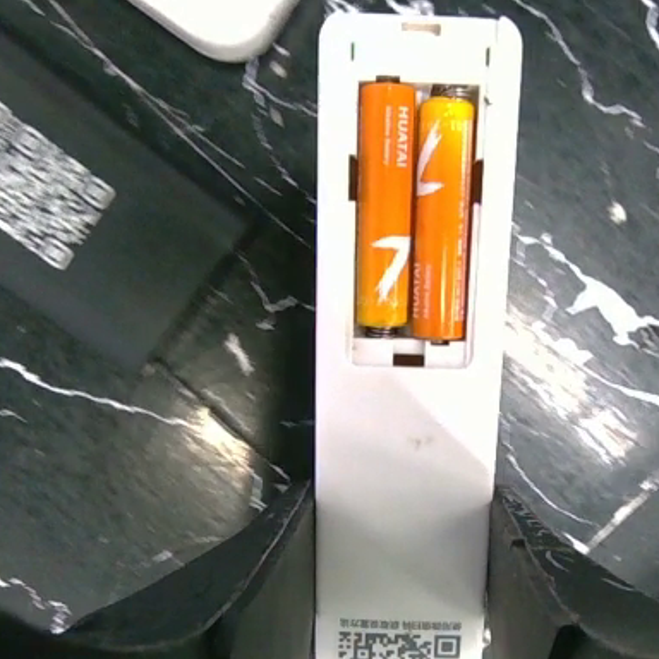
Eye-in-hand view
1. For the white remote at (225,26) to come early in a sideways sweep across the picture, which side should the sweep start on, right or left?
Left
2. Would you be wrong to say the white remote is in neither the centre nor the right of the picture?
No
